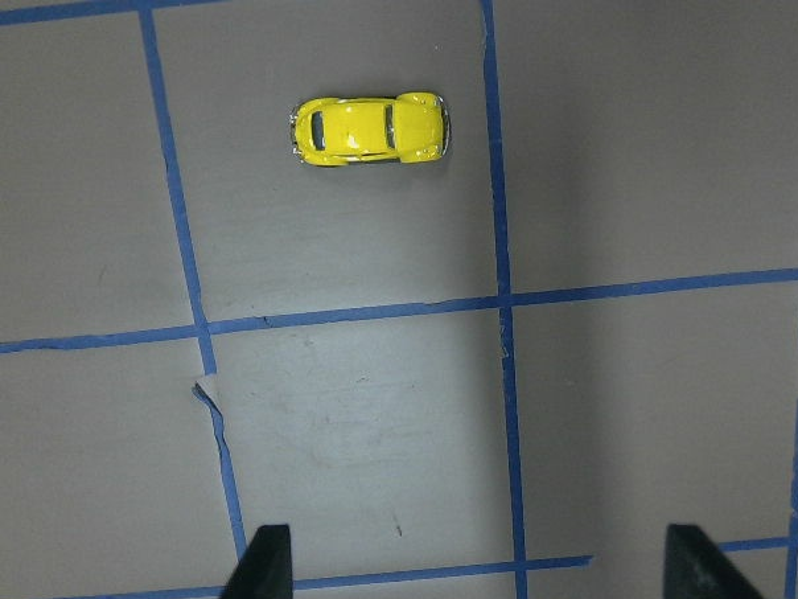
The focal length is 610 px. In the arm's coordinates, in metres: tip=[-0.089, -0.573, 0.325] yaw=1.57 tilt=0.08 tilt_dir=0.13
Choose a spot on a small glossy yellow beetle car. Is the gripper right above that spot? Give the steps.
Small glossy yellow beetle car: at (336, 131)
Spot straight below the gripper: (440, 313)
Error right in the picture: about -0.071 m
Error up in the picture: about 0.136 m
Picture right, in the arm's axes = (cos(yaw), sin(yaw)) = (cos(1.57), sin(1.57)) = (0.001, 1.000)
Picture up, in the arm's axes = (-sin(yaw), cos(yaw)) = (-1.000, 0.001)
Move = error right * picture right + error up * picture up = -0.071 * (0.001, 1.000) + 0.136 * (-1.000, 0.001) = (-0.136, -0.071) m
Goal = tip + move = (-0.089, -0.573) + (-0.136, -0.071) = (-0.225, -0.644) m
Distance to move = sqrt((-0.136)^2 + (-0.071)^2) = 0.153 m
Lined up (within 0.02 m)? 0.153 >= 0.02, so no
